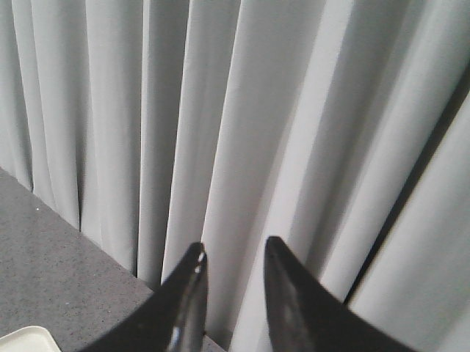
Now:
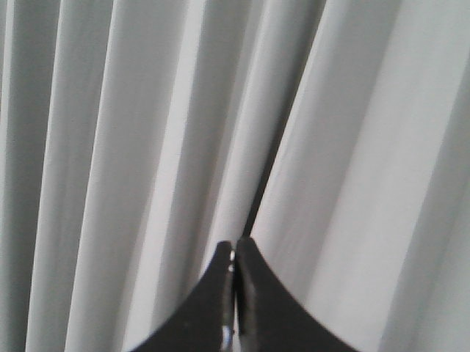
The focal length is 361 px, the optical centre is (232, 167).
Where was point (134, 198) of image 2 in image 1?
[276, 111]
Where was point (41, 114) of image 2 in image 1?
[182, 11]
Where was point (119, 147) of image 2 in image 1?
[263, 43]
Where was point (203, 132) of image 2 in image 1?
[379, 16]
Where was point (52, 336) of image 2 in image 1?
[188, 246]
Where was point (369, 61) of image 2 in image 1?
out of view
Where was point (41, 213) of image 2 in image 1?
[180, 122]
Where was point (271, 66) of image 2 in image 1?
out of view
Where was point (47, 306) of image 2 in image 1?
[184, 216]
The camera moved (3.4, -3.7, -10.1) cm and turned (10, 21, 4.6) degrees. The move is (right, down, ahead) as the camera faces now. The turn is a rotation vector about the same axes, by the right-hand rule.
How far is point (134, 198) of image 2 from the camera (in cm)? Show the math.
Same point in image 1: (276, 111)
Lens distortion: small
Without the rotation = (276, 111) rotated by (-10, -21, -4.6) degrees = (140, 177)
Disparity in y = 177 - 198 = -21 px
Pixels from centre = 177 - 167 = 10 px
Depth = (focal length * move down - pixels from centre * move ahead) / disparity = (361 * (-3.7) - 10 * (-10.1)) / (-21) = (-1335.7 - (-101)) / (-21) = -1234.7 / (-21) = 58.8 cm
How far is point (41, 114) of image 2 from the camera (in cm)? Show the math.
Same point in image 1: (182, 11)
Lens distortion: small
Without the rotation = (182, 11) rotated by (-10, -21, -4.6) degrees = (29, 77)
Disparity in y = 77 - 114 = -37 px
Pixels from centre = 77 - 167 = -90 px
Depth = (focal length * move down - pixels from centre * move ahead) / disparity = (361 * (-3.7) - (-90) * (-10.1)) / (-37) = (-1335.7 - 909) / (-37) = -2244.7 / (-37) = 60.7 cm
